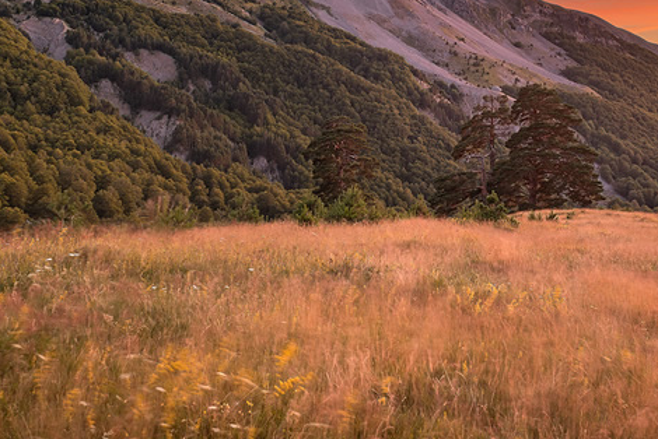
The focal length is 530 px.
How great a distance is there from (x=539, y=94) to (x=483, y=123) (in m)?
5.26

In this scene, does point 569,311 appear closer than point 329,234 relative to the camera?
Yes

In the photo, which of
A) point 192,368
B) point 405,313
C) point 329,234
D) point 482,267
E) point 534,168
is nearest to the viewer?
point 192,368

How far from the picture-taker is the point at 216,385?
4.60 metres

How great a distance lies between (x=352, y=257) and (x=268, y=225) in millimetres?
8610

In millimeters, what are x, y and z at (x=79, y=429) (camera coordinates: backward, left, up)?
(-3778, 1580, -1284)

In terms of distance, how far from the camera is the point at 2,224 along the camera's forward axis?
83170 millimetres

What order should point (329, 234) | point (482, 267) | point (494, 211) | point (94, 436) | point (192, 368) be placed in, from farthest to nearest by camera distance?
point (494, 211)
point (329, 234)
point (482, 267)
point (192, 368)
point (94, 436)

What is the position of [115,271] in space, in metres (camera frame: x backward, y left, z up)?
(-8.89, 3.36, -0.72)

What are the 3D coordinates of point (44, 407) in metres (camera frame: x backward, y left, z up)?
(-4.05, 1.94, -1.23)

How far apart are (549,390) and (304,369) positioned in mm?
2117

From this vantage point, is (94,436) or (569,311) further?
(569,311)

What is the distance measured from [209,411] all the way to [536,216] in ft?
97.2

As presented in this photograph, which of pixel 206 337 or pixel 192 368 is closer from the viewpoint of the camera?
pixel 192 368

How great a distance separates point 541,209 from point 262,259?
38.0 m

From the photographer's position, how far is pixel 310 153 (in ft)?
156

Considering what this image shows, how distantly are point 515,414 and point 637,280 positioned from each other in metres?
7.93

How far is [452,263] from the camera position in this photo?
1181 centimetres

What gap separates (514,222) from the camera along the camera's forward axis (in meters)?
24.7

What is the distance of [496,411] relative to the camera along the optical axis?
14.9 feet

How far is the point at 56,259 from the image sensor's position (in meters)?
9.21

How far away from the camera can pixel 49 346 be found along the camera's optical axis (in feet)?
17.1

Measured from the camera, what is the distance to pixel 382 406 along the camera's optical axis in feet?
14.3
